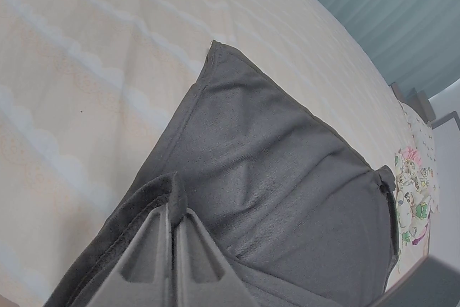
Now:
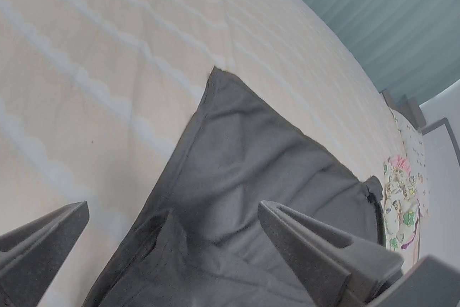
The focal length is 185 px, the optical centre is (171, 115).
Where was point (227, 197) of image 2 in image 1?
[229, 173]
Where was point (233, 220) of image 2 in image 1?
[237, 199]
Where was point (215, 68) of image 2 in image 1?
[214, 42]
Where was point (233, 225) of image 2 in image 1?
[236, 205]
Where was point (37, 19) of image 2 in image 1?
[34, 0]
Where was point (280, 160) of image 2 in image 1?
[287, 138]
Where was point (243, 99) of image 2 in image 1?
[245, 73]
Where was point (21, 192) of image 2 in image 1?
[5, 162]
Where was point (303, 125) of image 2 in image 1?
[310, 106]
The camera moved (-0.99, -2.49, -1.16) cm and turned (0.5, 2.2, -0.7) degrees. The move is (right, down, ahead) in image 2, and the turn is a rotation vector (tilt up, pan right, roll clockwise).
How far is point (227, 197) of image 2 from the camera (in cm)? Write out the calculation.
In image 1: (229, 173)
Lens distortion: too large to triangulate
Estimated depth ~ 15.5 cm
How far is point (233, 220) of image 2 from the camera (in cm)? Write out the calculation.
In image 1: (237, 199)
Lens distortion: too large to triangulate
Estimated depth ~ 14.6 cm
